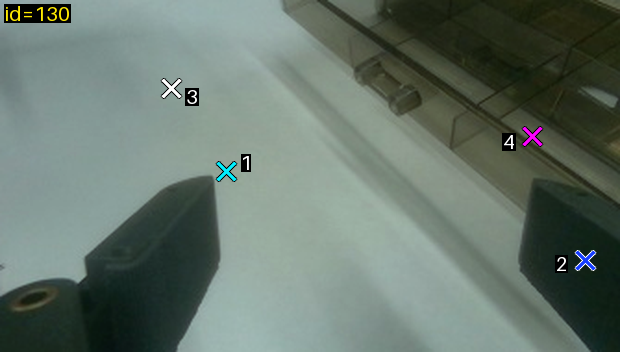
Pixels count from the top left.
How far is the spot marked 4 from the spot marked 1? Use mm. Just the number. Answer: 161
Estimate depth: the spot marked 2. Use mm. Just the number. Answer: 68
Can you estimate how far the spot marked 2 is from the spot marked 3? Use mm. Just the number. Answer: 248
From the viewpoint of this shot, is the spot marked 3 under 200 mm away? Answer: No.
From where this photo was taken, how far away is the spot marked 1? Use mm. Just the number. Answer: 212
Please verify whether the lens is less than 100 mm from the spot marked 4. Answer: No.
